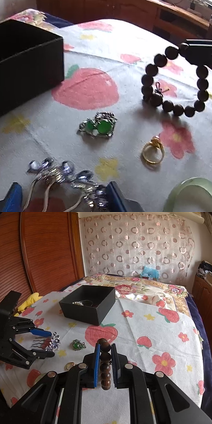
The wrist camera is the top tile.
**Depth to the spot at pixel x=61, y=63, please. (in inches) Just the number.**
7.1

**Which sits closer to the camera, the spot at pixel x=209, y=195 or the spot at pixel x=167, y=11, in this frame?**
spot at pixel x=209, y=195

**Can you tell how far the spot at pixel x=98, y=191 is from the camera? (in inches) Just the number.**
4.4

**Along the viewing direction, how far away is the spot at pixel x=39, y=126? (in inches) Just the number.**
5.9

**Judge whether the spot at pixel x=38, y=125 lies more than 10 in away from the camera. Yes or no?**
no

